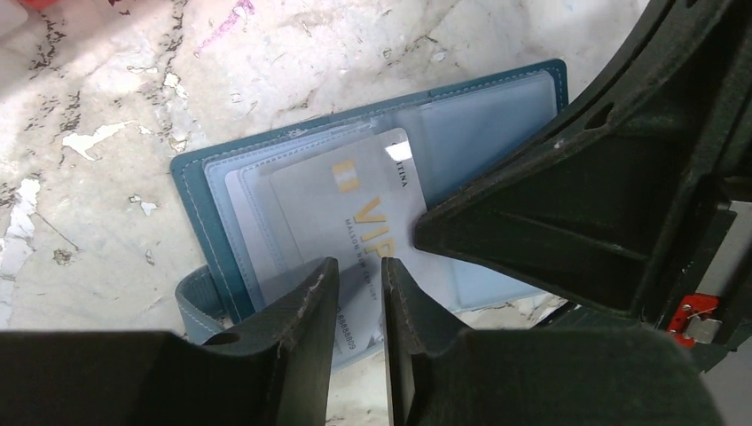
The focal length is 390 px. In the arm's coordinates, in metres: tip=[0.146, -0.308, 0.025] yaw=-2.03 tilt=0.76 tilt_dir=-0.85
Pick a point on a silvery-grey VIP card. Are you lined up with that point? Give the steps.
Silvery-grey VIP card: pixel (348, 193)
Spot straight below the gripper: (356, 262)
Offset right in the picture ≈ -0.003 m
Offset up in the picture ≈ 0.029 m
Picture right, in the arm's axes = (cos(yaw), sin(yaw)) = (cos(-2.03), sin(-2.03)) = (-0.443, -0.896)
Picture up, in the arm's axes = (-sin(yaw), cos(yaw)) = (0.896, -0.443)
Move = offset right * picture right + offset up * picture up = -0.003 * (-0.443, -0.896) + 0.029 * (0.896, -0.443) = (0.027, -0.010) m
Target = tip + move = (0.146, -0.308) + (0.027, -0.010) = (0.173, -0.318) m
Distance to move = sqrt(0.027^2 + (-0.010)^2) = 0.029 m
Lined up (within 0.02 m)? 0.029 >= 0.02, so no
